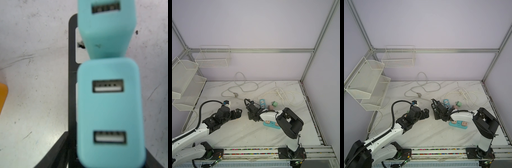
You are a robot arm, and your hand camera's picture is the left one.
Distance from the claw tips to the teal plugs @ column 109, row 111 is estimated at 0.070 m.
